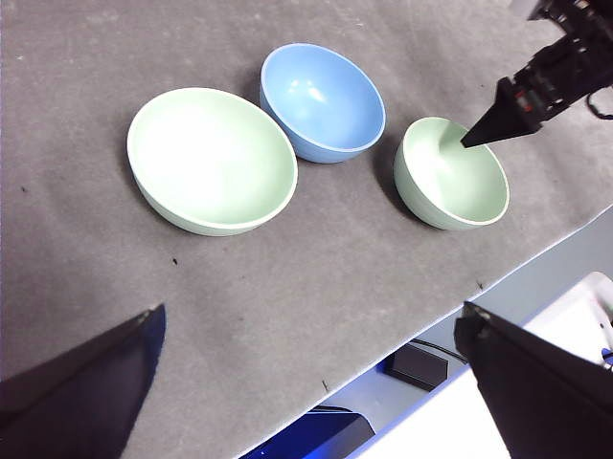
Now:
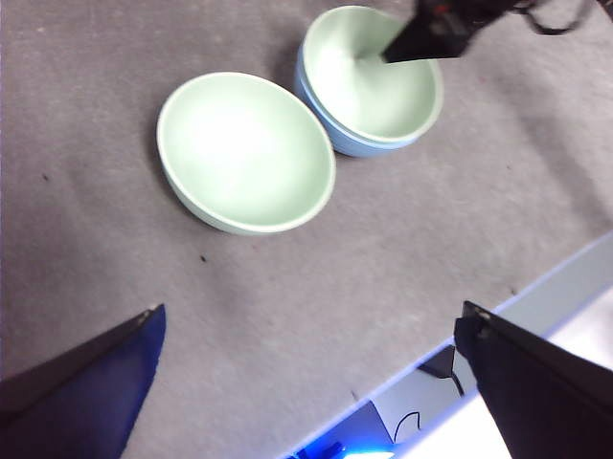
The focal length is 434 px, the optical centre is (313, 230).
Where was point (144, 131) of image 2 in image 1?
[117, 146]
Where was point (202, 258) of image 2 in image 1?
[173, 260]
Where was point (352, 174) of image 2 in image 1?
[320, 180]
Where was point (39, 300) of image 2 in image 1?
[17, 302]
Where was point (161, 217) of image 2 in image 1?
[134, 223]
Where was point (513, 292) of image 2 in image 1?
[481, 285]
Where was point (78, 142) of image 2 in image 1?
[54, 157]
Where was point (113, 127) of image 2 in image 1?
[88, 143]
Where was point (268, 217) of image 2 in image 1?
[236, 219]
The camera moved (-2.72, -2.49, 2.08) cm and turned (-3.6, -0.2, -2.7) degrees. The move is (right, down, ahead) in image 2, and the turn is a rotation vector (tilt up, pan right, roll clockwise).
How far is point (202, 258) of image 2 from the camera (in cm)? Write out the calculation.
In image 1: (173, 260)
Lens distortion: small
Corrected for the turn = (173, 260) rotated by (3.6, 0.2, 2.7) degrees = (174, 226)
Shift in y = 226 - 258 = -32 px
Pixels from centre = 226 - 230 = -4 px
Depth = (focal length * move down - pixels from centre * move ahead) / shift = (434 * (-2.49) - (-4) * 2.08) / (-32) = (-1080.66 - (-8.32)) / (-32) = -1072.34 / (-32) = 33.5 cm
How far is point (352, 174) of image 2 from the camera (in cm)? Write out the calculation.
In image 1: (320, 180)
Lens distortion: small
Corrected for the turn = (320, 180) rotated by (3.6, 0.2, 2.7) degrees = (325, 153)
Shift in x = 325 - 352 = -27 px
Pixels from centre = 325 - 313 = 12 px
Depth = (focal length * move right - pixels from centre * move ahead) / shift = (434 * (-2.72) - 12 * 2.08) / (-27) = (-1180.48 - 24.96) / (-27) = -1205.44 / (-27) = 44.6 cm
